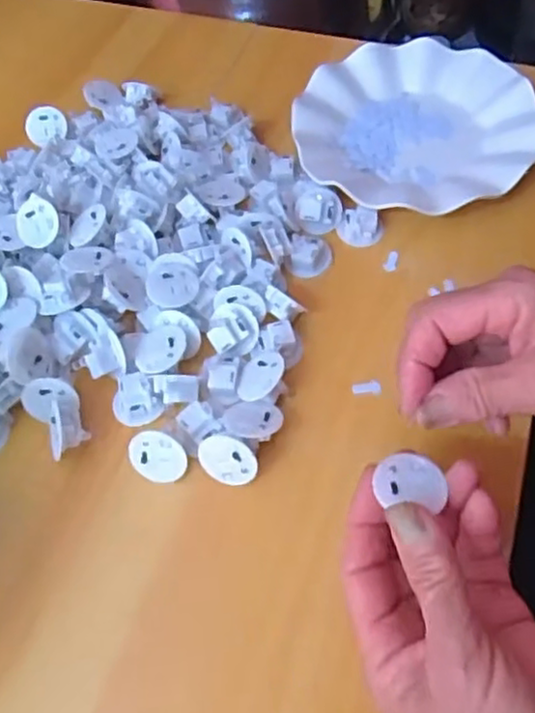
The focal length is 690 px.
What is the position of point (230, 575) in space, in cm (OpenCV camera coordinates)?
(-1.9, 10.8, 38.7)

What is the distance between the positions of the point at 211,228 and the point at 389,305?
0.134 meters

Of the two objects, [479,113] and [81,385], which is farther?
[479,113]

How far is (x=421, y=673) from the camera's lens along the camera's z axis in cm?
30.4

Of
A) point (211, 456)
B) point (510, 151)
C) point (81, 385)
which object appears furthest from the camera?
point (510, 151)

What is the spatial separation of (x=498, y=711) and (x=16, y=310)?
0.329 meters

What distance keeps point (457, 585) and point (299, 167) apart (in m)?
0.313

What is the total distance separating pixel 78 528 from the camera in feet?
1.333

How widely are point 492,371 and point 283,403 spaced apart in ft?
0.461

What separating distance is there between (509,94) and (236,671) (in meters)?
0.426

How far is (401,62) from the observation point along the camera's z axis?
1.764ft

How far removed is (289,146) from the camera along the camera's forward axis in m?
0.551

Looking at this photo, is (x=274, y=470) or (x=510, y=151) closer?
(x=274, y=470)

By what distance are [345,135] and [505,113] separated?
12.5 centimetres

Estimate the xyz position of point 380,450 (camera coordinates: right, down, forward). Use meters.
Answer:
(0.064, 0.048, 0.407)

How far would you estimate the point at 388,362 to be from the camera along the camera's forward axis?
42.9 centimetres

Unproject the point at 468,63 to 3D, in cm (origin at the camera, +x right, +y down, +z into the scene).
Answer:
(16.4, -23.9, 52.2)

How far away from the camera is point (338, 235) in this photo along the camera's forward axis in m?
0.472

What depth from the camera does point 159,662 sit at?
0.372m

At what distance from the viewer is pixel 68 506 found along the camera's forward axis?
0.412 metres

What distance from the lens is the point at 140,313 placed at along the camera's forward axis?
437 mm

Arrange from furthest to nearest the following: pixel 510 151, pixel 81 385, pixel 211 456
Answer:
1. pixel 510 151
2. pixel 81 385
3. pixel 211 456
